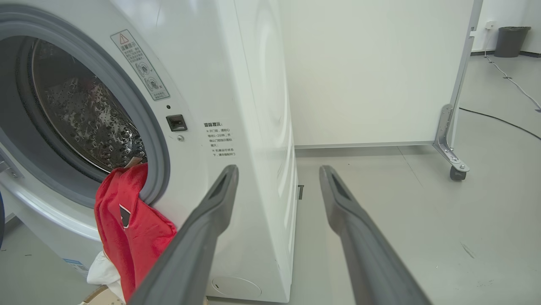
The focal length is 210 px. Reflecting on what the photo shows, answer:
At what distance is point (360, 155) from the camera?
1.020m

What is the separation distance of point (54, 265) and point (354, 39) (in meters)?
1.309

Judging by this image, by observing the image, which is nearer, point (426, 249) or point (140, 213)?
point (140, 213)

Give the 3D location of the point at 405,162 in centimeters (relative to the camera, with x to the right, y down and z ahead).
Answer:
(61.1, -1.4, 91.7)

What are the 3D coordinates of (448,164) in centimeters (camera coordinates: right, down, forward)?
(76.2, -0.2, 86.0)

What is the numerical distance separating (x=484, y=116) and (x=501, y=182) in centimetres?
80.5

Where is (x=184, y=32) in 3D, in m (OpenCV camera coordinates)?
(-0.081, -0.128, 0.200)

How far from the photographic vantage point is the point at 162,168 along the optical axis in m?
0.320

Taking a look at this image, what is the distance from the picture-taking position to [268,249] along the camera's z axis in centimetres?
37.5

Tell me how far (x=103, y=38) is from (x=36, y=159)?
331 mm

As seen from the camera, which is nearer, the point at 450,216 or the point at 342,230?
the point at 342,230

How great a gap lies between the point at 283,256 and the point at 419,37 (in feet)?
2.717

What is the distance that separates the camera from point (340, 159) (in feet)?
3.334

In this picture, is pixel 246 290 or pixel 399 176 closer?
pixel 246 290

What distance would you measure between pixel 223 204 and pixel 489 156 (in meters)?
1.255

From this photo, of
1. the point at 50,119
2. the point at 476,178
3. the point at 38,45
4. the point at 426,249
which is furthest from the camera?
the point at 476,178

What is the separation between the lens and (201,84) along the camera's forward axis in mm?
223

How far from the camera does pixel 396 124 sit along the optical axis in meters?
0.857

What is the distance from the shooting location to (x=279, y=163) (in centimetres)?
45.0

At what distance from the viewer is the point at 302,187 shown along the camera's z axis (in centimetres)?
88.4

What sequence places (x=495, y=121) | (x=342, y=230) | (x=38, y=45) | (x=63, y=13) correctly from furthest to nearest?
1. (x=495, y=121)
2. (x=38, y=45)
3. (x=63, y=13)
4. (x=342, y=230)

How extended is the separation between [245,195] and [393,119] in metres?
0.806

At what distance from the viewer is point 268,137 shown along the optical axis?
1.176 feet
